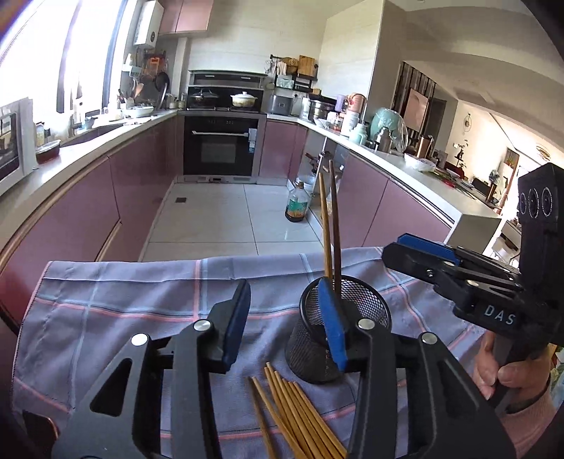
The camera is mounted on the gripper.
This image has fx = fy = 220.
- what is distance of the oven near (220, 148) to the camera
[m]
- That's 2.082 m.
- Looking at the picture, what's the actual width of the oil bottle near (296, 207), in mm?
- 180 mm, roughly.
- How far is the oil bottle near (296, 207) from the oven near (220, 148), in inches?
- I'd say 40.7 in.
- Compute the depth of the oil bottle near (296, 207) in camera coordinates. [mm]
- Approximately 1801 mm.
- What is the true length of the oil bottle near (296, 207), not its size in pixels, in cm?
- Roughly 34.0 cm at its longest.
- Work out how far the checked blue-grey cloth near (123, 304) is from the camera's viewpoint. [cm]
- Looks like 21.5 cm.
